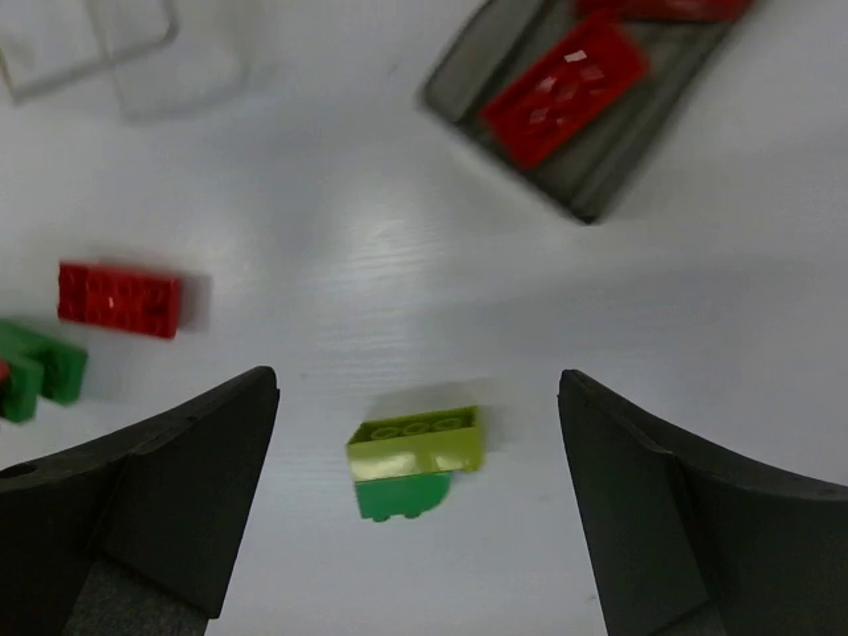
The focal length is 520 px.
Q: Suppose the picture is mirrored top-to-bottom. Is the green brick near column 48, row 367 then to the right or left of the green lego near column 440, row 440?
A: left
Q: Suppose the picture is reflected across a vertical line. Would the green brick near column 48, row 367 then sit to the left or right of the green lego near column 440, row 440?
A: right
